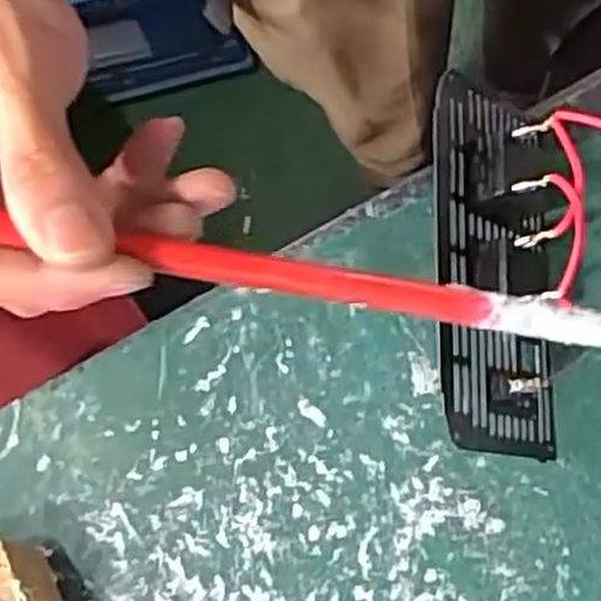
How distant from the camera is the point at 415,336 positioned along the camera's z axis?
469mm

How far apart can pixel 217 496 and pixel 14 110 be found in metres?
0.27

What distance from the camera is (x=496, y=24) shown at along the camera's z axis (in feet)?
3.00

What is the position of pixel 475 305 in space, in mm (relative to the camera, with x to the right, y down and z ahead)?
(55, 2, 270)

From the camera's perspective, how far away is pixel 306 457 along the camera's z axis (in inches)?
18.15

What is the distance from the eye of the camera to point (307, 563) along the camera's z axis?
445 mm

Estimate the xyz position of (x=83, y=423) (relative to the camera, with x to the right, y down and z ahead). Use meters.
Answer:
(-0.114, 0.068, 0.489)

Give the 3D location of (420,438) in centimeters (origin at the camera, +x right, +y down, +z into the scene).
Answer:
(6.4, 7.3, 45.2)

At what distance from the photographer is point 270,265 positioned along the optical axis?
258mm

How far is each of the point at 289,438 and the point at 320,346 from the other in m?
0.05

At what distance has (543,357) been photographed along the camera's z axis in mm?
445

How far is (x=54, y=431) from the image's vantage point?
1.611 feet

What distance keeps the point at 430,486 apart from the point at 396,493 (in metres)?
0.02

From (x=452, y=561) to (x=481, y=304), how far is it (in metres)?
0.21

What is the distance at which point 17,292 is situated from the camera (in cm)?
24.3

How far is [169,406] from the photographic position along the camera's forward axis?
0.48 metres
